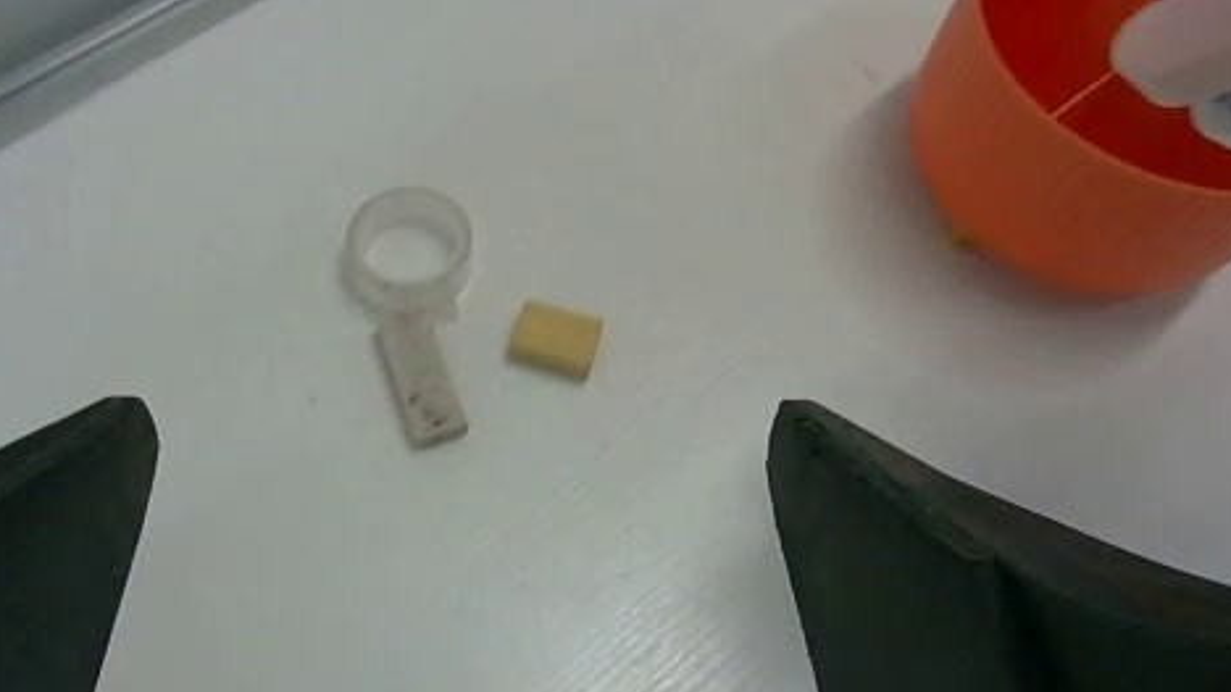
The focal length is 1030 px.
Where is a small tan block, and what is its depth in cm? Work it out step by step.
Location: (556, 338)
Opposite edges: (514, 326), (594, 351)
Apparent size = √((594 − 514)² + (351 − 326)²) = 84 px
Real size ≈ 3.2 cm
Distance from the camera = focal length × real size ÷ apparent size = 1030 × 3.2 ÷ 84 = 39.2 cm
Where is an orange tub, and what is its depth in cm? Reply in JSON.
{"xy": [1095, 188], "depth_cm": 35.0}
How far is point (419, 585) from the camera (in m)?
0.361
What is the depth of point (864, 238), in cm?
43.2
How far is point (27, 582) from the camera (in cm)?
11.1
